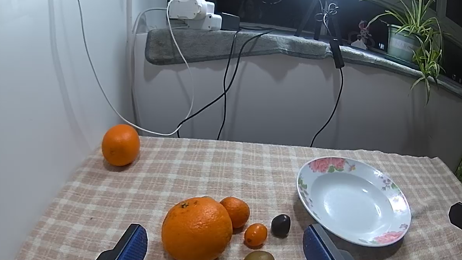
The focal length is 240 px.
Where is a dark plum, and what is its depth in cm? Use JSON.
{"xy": [281, 225], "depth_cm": 26.6}
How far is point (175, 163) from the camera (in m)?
0.384
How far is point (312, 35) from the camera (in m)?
0.527
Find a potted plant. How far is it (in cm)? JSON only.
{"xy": [407, 34], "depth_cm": 45.9}
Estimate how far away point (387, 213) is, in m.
0.282
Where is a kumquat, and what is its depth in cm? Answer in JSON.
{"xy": [255, 234], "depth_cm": 25.2}
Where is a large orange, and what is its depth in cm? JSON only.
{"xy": [196, 230], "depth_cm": 21.0}
